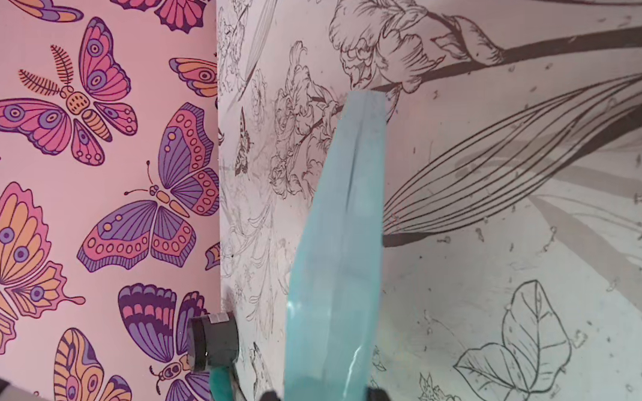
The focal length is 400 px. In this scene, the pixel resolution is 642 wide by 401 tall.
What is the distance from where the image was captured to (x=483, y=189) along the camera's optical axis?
179mm

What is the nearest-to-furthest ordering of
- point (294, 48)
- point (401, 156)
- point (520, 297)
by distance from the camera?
point (520, 297)
point (401, 156)
point (294, 48)

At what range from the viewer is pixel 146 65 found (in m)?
0.663

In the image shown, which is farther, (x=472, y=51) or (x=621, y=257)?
(x=472, y=51)

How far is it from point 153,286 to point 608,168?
70.0cm

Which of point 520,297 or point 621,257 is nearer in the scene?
point 621,257

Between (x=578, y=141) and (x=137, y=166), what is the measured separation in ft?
2.175

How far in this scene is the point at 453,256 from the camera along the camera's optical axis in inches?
7.79

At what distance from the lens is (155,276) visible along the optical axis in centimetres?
70.0

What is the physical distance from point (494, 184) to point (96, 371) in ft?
2.370

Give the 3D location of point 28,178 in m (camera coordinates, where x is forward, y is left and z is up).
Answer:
(0.609, 0.440, 0.032)

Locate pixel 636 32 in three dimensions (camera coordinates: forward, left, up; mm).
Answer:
(124, -99, 49)

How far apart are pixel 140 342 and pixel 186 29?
1.660 feet

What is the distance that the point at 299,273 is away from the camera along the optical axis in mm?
84

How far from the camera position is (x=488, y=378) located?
183mm

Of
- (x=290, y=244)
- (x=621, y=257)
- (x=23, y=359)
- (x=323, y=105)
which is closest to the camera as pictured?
(x=621, y=257)

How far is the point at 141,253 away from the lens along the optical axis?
0.687 metres

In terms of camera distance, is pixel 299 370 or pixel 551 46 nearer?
pixel 299 370

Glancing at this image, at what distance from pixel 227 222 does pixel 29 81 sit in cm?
35.3

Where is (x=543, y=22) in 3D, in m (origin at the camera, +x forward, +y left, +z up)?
(0.150, -0.084, 0.063)

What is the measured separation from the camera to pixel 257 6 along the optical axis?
444 millimetres

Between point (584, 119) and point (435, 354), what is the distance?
12.9 centimetres

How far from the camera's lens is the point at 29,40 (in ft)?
1.944
